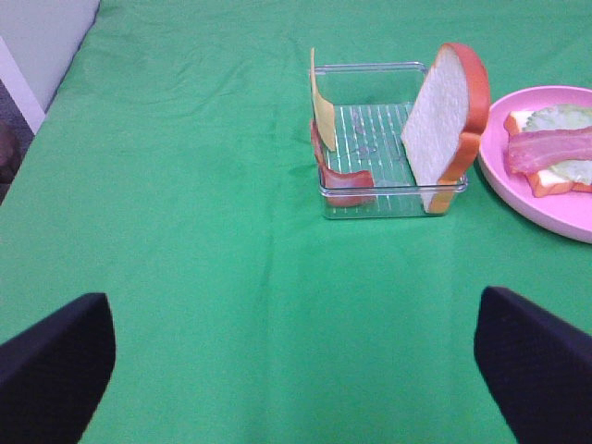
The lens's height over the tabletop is 0.358 m.
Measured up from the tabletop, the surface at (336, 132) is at 0.000 m.
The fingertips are 0.244 m off the tabletop.
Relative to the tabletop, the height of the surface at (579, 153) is 0.033 m.
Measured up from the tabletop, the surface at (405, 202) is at 0.019 m.
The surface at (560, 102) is 0.022 m above the tabletop.
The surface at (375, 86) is 0.023 m above the tabletop.
